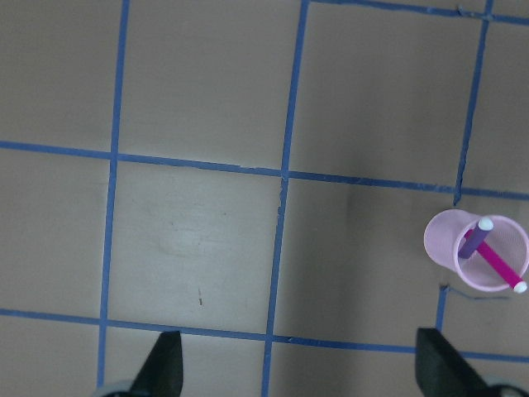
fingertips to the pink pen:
38.5 cm.
